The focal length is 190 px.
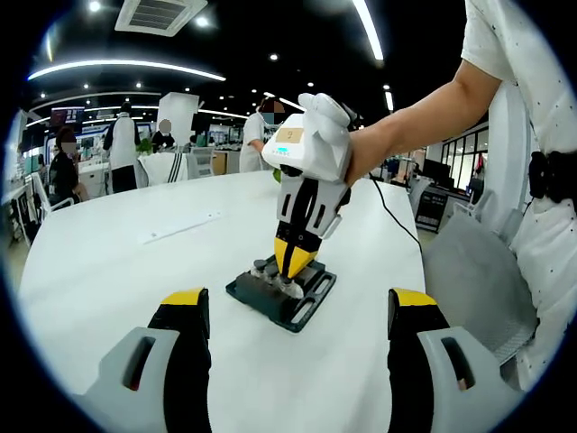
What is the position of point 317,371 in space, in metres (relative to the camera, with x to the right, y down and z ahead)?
(0.026, 0.186, 0.160)

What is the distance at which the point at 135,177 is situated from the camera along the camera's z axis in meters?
0.793

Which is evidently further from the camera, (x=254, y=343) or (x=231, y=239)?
(x=231, y=239)

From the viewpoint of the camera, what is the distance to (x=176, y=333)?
0.057 m

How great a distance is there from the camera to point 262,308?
23.5 cm

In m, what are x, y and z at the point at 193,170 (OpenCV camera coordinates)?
(-0.686, -0.271, 1.137)

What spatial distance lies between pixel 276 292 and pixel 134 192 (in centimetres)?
93.8

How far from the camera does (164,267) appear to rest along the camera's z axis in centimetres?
29.5

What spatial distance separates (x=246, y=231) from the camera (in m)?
0.499

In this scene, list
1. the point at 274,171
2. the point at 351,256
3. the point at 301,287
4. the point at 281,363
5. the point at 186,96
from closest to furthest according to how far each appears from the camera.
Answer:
the point at 281,363, the point at 301,287, the point at 351,256, the point at 274,171, the point at 186,96

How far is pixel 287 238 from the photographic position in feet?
0.749

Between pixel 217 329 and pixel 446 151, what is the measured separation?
7473 millimetres

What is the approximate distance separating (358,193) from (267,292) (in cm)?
103.2

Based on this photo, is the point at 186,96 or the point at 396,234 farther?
the point at 186,96

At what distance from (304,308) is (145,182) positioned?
3.548 feet

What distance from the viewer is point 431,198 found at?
8.356 feet

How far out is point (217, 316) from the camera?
0.224 metres

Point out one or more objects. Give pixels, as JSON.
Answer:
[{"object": "grey mesh chair", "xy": [478, 270]}]
